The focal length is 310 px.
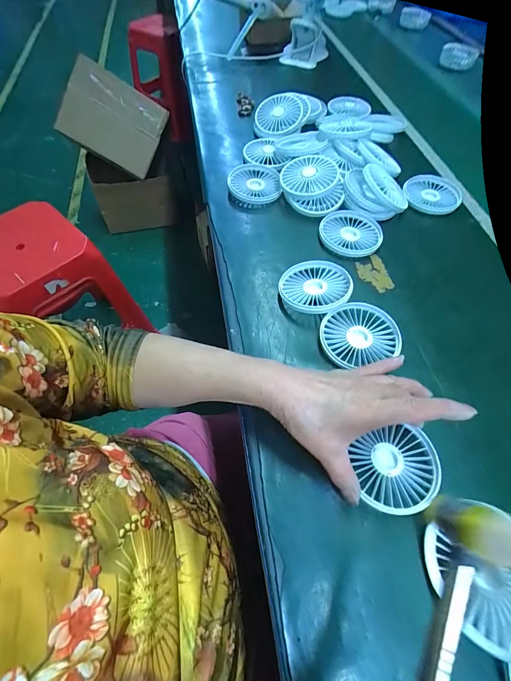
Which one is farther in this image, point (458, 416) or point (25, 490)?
point (458, 416)

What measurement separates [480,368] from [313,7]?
996 millimetres

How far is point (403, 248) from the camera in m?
0.457

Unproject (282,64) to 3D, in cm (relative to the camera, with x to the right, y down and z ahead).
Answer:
(7.1, -72.7, 81.3)

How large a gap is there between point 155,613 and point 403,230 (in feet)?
1.741

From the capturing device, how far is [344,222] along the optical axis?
18.92 inches

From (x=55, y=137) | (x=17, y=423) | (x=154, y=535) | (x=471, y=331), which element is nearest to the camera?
(x=17, y=423)

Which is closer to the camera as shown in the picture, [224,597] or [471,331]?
[224,597]

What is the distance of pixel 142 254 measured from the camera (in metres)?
1.391

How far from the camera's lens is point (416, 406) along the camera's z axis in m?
0.242

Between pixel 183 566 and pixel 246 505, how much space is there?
0.652 ft

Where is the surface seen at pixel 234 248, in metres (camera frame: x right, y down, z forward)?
(-0.030, -0.132, 0.443)

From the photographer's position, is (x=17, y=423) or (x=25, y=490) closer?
(x=25, y=490)

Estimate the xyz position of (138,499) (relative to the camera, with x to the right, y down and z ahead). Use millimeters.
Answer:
(-76, 104, 202)

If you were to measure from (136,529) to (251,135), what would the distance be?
0.650 meters

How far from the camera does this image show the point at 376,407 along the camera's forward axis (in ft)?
0.802

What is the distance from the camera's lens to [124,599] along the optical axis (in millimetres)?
166

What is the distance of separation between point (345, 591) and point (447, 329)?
0.992ft

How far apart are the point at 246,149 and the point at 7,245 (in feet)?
2.029

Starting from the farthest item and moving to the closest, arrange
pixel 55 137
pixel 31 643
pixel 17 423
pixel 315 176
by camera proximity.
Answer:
pixel 55 137, pixel 315 176, pixel 17 423, pixel 31 643

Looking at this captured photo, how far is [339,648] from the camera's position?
233mm

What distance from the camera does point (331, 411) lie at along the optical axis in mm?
246

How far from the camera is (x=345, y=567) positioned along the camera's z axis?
0.257 metres
